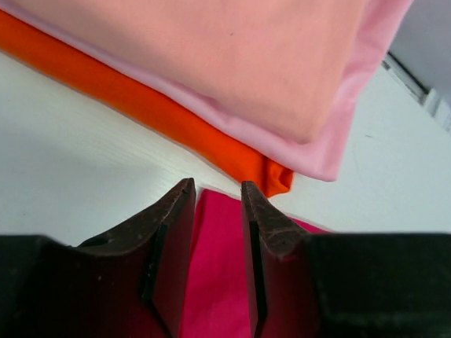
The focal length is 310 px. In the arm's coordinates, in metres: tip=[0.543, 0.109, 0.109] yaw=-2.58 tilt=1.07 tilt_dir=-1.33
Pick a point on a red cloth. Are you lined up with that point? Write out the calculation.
Red cloth: pixel (215, 308)
Going straight down, the gripper lands at: (164, 186)
Error right in the picture ~ 0.040 m
Error up in the picture ~ -0.092 m
Picture right, in the arm's axes = (cos(yaw), sin(yaw)) = (cos(-2.58), sin(-2.58)) = (-0.846, -0.533)
Picture up, in the arm's axes = (-sin(yaw), cos(yaw)) = (0.533, -0.846)
Move = error right * picture right + error up * picture up = 0.040 * (-0.846, -0.533) + (-0.092) * (0.533, -0.846) = (-0.083, 0.057) m
New position = tip + move = (0.543, 0.109) + (-0.083, 0.057) = (0.460, 0.166) m
Distance to move = sqrt((-0.083)**2 + 0.057**2) = 0.101 m
Lined up (within 0.02 m)? 0.101 >= 0.02, so no
